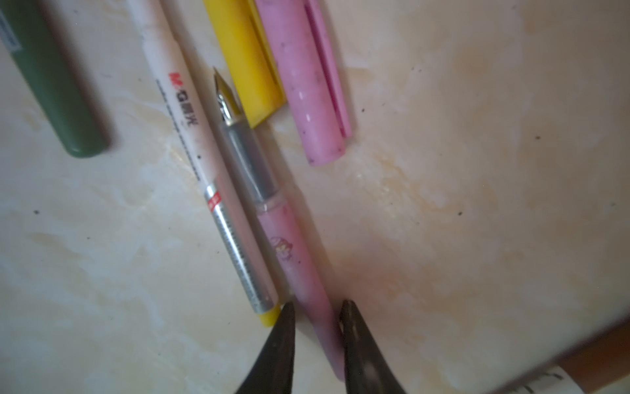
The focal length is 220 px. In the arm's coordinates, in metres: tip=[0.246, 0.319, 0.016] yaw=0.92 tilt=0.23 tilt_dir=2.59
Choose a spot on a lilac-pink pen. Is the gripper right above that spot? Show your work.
Lilac-pink pen: pixel (274, 211)
Spot straight below the gripper: (315, 312)
Offset right in the picture: about -0.015 m
Offset up in the picture: about 0.045 m
Picture right, in the arm's axes = (cos(yaw), sin(yaw)) = (cos(0.92), sin(0.92)) = (0.606, 0.796)
Picture up, in the arm's axes = (-sin(yaw), cos(yaw)) = (-0.796, 0.606)
Move = offset right * picture right + offset up * picture up = -0.015 * (0.606, 0.796) + 0.045 * (-0.796, 0.606) = (-0.045, 0.015) m
Target = tip + move = (0.246, 0.319) + (-0.045, 0.015) = (0.201, 0.334) m
Length of the move = sqrt((-0.045)^2 + 0.015^2) = 0.047 m
Lined up (within 0.02 m)? 0.047 >= 0.02, so no
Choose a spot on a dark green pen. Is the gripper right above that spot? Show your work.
Dark green pen: pixel (57, 88)
Spot straight below the gripper: (315, 312)
Offset right in the picture: about -0.081 m
Offset up in the picture: about 0.084 m
Picture right, in the arm's axes = (cos(yaw), sin(yaw)) = (cos(0.92), sin(0.92)) = (0.606, 0.796)
Picture up, in the arm's axes = (-sin(yaw), cos(yaw)) = (-0.796, 0.606)
Move = offset right * picture right + offset up * picture up = -0.081 * (0.606, 0.796) + 0.084 * (-0.796, 0.606) = (-0.116, -0.014) m
Target = tip + move = (0.246, 0.319) + (-0.116, -0.014) = (0.130, 0.305) m
Length of the move = sqrt((-0.116)^2 + (-0.014)^2) = 0.117 m
Lined up (within 0.02 m)? 0.117 >= 0.02, so no
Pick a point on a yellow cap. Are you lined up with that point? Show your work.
Yellow cap: pixel (235, 18)
Spot straight below the gripper: (315, 312)
Offset right in the picture: about -0.022 m
Offset up in the picture: about 0.100 m
Picture right, in the arm's axes = (cos(yaw), sin(yaw)) = (cos(0.92), sin(0.92)) = (0.606, 0.796)
Picture up, in the arm's axes = (-sin(yaw), cos(yaw)) = (-0.796, 0.606)
Move = offset right * picture right + offset up * picture up = -0.022 * (0.606, 0.796) + 0.100 * (-0.796, 0.606) = (-0.093, 0.043) m
Target = tip + move = (0.246, 0.319) + (-0.093, 0.043) = (0.153, 0.362) m
Length of the move = sqrt((-0.093)^2 + 0.043^2) = 0.102 m
Lined up (within 0.02 m)? 0.102 >= 0.02, so no
